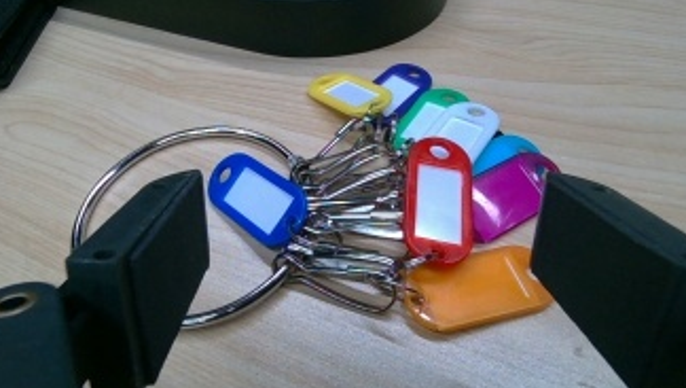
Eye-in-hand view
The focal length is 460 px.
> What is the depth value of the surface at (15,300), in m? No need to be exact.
0.06
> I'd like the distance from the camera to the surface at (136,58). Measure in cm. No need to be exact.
23
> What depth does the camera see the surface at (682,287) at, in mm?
66
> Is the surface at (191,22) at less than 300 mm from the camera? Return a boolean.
True
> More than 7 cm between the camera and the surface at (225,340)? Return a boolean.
True
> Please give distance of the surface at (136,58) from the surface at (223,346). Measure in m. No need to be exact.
0.17
